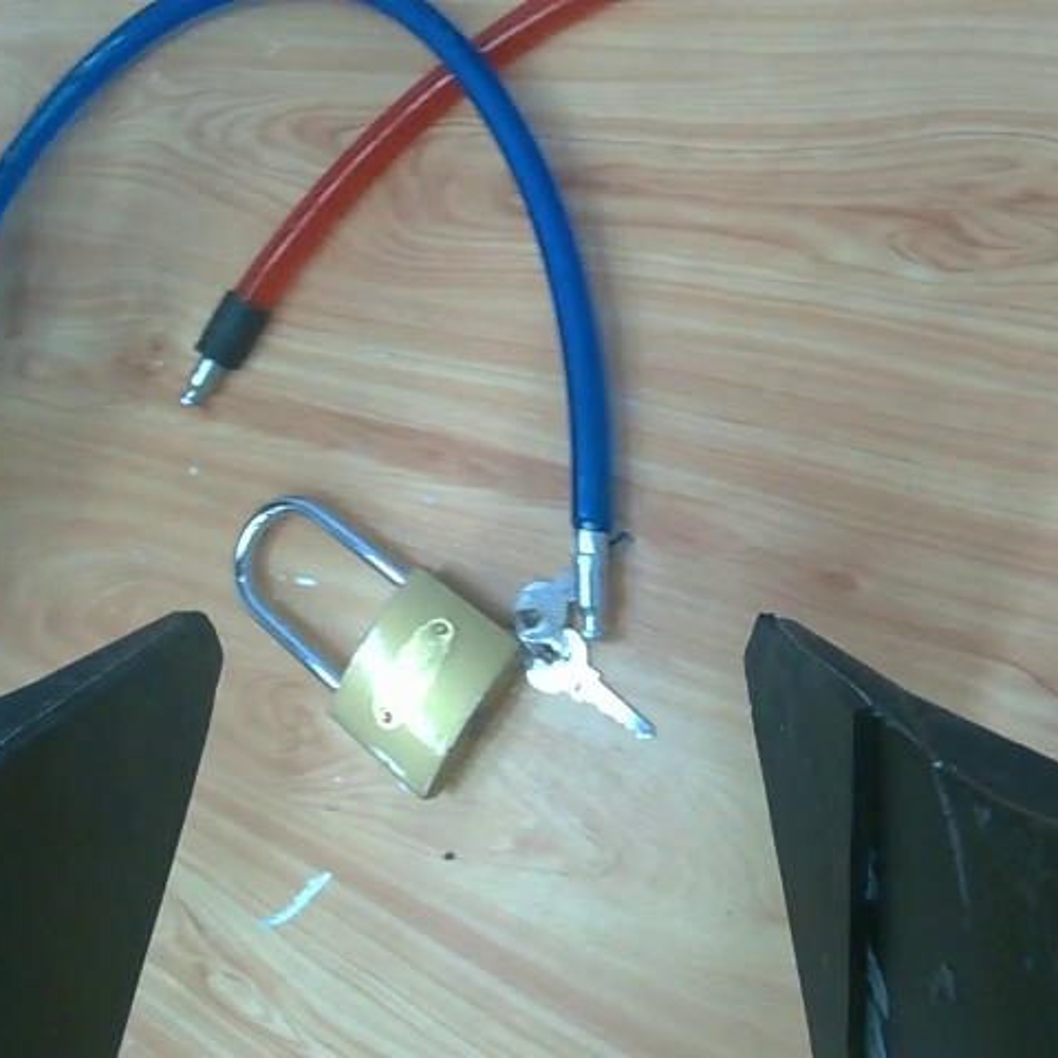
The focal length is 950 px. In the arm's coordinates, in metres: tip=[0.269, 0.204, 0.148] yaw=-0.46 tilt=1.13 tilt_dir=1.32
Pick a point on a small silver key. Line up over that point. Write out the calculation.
Small silver key: pixel (565, 673)
Going straight down, the gripper lands at: (680, 675)
Gap right in the picture ≈ -0.035 m
Gap up in the picture ≈ 0.001 m
Picture right, in the arm's axes = (cos(yaw), sin(yaw)) = (cos(-0.46), sin(-0.46)) = (0.896, -0.444)
Picture up, in the arm's axes = (-sin(yaw), cos(yaw)) = (0.444, 0.896)
Move = gap right · picture right + gap up · picture up = -0.035 · (0.896, -0.444) + 0.001 · (0.444, 0.896) = (-0.031, 0.016) m
New position = tip + move = (0.269, 0.204) + (-0.031, 0.016) = (0.238, 0.220) m
Length of the move = √((-0.031)² + 0.016²) = 0.035 m
Already lined up (within 0.02 m)? 0.035 ≥ 0.02, so no
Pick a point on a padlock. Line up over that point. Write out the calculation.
Padlock: pixel (435, 660)
Going straight down, the gripper lands at: (680, 675)
Gap right in the picture ≈ -0.071 m
Gap up in the picture ≈ 0.005 m
Picture right, in the arm's axes = (cos(yaw), sin(yaw)) = (cos(-0.46), sin(-0.46)) = (0.896, -0.444)
Picture up, in the arm's axes = (-sin(yaw), cos(yaw)) = (0.444, 0.896)
Move = gap right · picture right + gap up · picture up = -0.071 · (0.896, -0.444) + 0.005 · (0.444, 0.896) = (-0.061, 0.036) m
New position = tip + move = (0.269, 0.204) + (-0.061, 0.036) = (0.208, 0.240) m
Length of the move = √((-0.061)² + 0.036²) = 0.071 m
Already lined up (within 0.02 m)? 0.071 ≥ 0.02, so no
